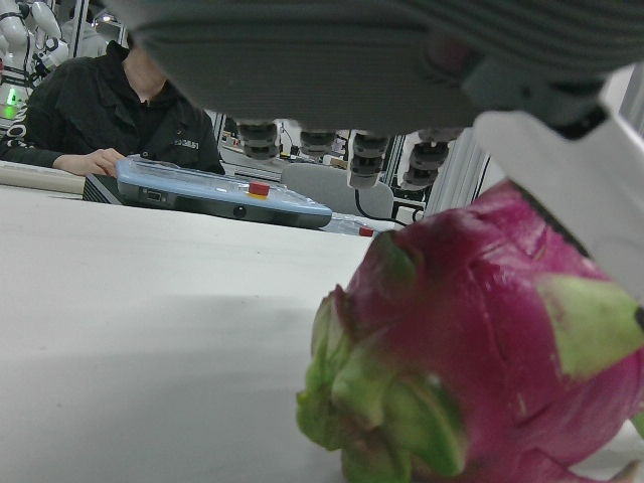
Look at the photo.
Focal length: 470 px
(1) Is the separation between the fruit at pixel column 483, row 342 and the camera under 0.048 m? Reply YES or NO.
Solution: NO
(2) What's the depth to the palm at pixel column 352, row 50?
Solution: 7.8 cm
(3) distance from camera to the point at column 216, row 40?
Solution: 7.7 cm
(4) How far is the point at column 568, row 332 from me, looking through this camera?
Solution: 10.7 cm
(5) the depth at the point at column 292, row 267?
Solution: 42.0 cm
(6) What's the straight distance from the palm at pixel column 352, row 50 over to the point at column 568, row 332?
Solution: 7.9 cm
